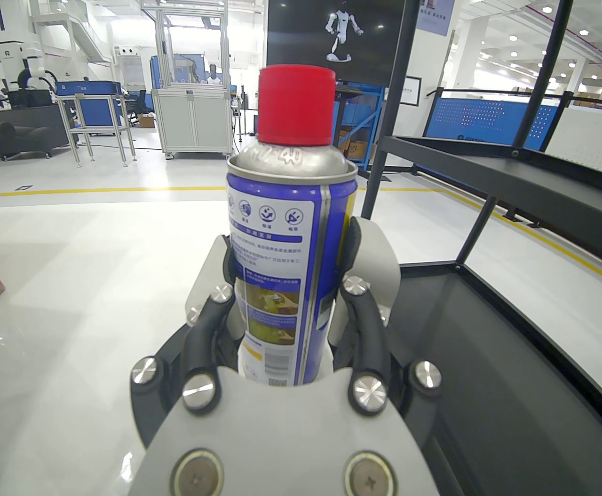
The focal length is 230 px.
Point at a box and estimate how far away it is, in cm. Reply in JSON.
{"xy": [147, 121], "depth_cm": 450.8}
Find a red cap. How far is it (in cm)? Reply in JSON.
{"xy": [295, 95], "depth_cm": 8.2}
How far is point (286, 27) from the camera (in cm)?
217.7
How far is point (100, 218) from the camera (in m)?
0.37
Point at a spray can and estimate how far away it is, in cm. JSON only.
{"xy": [291, 185], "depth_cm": 8.4}
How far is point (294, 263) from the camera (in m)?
0.10
